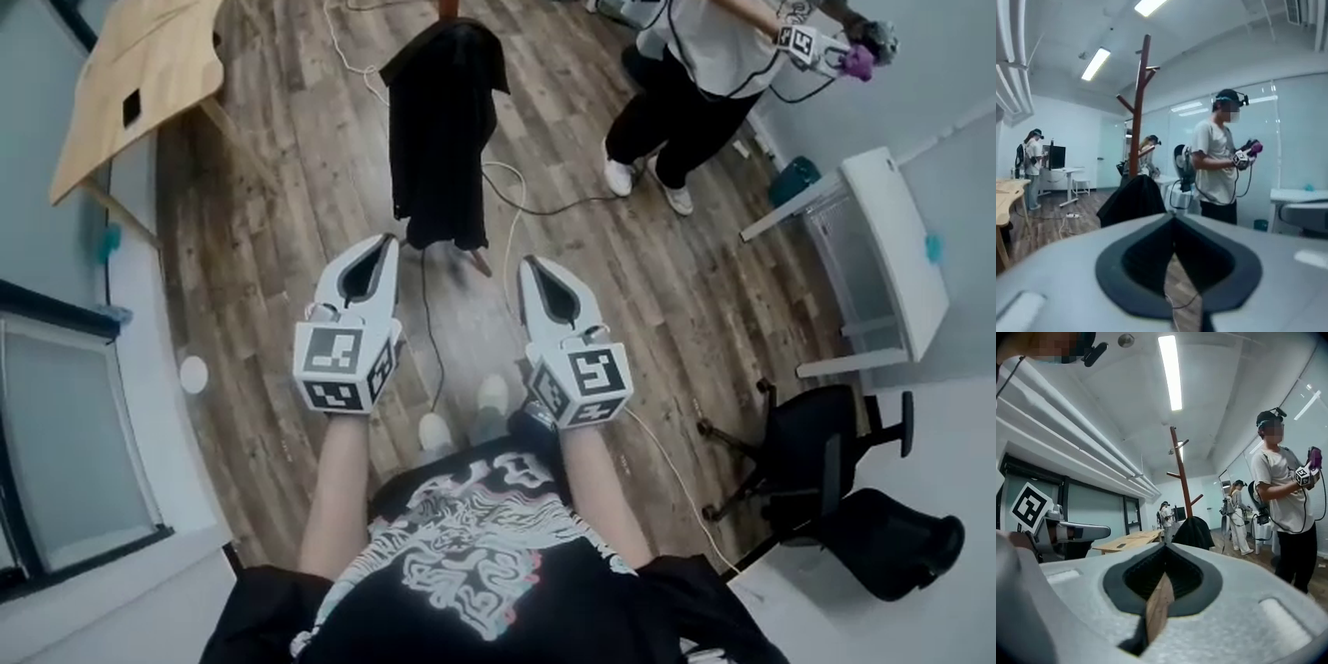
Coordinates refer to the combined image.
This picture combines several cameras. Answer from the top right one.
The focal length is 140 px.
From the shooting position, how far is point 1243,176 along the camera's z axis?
2050mm

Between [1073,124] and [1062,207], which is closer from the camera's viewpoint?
[1062,207]

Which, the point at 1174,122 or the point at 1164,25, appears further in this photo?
the point at 1174,122

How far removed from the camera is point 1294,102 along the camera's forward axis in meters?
1.42

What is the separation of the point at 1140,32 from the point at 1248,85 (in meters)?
2.29

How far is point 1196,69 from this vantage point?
2625 millimetres

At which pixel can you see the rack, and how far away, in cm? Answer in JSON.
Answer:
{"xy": [1137, 112], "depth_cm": 53.0}

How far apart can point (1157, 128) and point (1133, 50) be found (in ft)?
6.60

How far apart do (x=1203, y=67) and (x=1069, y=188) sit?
4.12 meters

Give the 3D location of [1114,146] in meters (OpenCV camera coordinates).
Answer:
(-1.649, -0.652, 4.582)

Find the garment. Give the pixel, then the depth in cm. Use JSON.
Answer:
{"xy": [1133, 200], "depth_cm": 45.8}

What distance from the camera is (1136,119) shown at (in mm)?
531

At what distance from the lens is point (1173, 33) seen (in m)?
1.94

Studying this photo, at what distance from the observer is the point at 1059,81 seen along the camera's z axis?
3065mm

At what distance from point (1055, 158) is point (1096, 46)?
266.7cm

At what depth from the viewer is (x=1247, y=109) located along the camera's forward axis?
1.98m

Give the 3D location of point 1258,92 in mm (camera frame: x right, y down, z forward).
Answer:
(1626, -1212, 1811)

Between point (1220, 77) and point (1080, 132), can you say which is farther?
point (1080, 132)

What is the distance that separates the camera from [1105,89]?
161.36 inches
